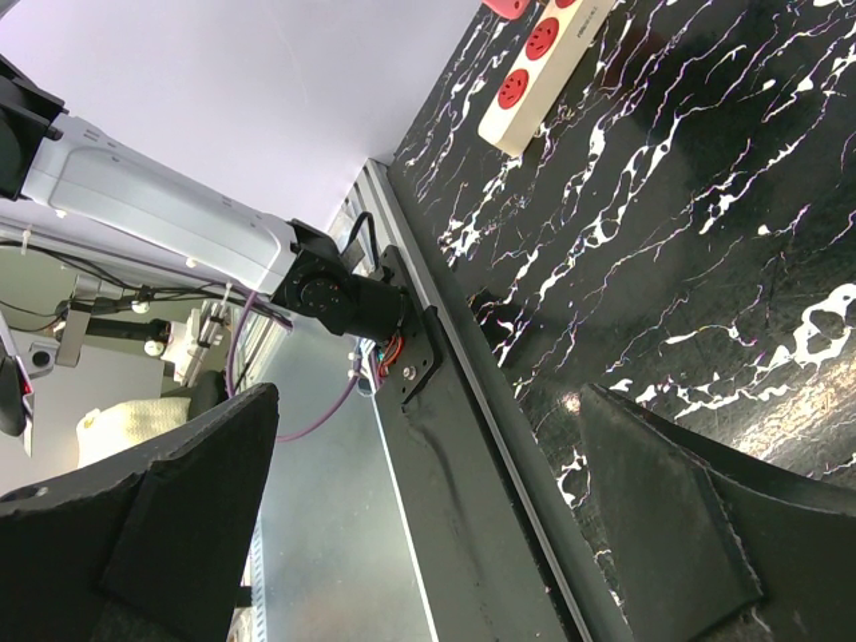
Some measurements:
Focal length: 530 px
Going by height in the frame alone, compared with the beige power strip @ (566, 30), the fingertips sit lower.
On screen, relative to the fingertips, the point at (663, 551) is lower.
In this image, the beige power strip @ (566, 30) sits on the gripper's right.
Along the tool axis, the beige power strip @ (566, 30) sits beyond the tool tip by 37.4 centimetres.
